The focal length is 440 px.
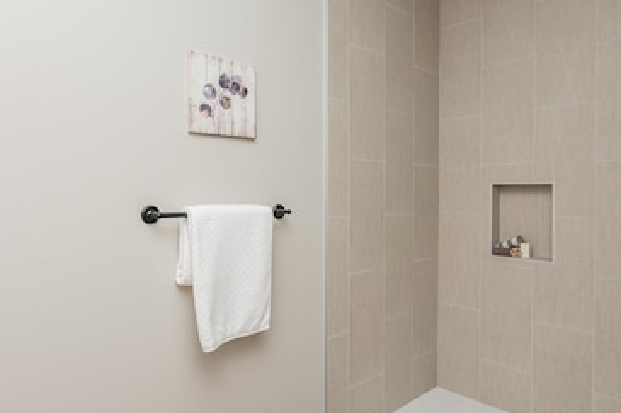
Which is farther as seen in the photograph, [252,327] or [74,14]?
[252,327]

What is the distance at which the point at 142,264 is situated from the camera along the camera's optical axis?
130 cm

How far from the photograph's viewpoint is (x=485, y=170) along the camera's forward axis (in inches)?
89.5

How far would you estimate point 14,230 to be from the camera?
3.51ft

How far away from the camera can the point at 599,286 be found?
1.94 meters

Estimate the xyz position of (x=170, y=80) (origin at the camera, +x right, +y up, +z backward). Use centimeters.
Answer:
(-43, 39, -134)

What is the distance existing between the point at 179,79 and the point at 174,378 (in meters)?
0.93

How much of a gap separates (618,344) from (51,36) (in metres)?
2.34

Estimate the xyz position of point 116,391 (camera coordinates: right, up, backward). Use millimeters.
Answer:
(-554, -527, -1254)

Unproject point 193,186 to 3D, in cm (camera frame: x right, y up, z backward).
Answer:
(-38, 7, -140)

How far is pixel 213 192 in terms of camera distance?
146cm

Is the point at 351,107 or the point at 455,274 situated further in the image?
the point at 455,274

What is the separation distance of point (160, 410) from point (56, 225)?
646 mm

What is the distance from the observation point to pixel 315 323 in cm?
181

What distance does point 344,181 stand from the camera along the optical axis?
74.3 inches

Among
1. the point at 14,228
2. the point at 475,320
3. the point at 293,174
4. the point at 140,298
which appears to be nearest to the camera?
the point at 14,228

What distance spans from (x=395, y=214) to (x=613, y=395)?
3.85 ft

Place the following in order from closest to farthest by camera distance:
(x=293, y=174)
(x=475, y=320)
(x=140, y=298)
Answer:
(x=140, y=298) → (x=293, y=174) → (x=475, y=320)

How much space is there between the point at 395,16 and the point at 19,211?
70.5 inches

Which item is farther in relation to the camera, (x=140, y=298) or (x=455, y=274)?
(x=455, y=274)

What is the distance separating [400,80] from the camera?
2.16 meters

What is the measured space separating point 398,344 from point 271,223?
1.09m

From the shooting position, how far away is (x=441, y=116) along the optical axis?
2427mm
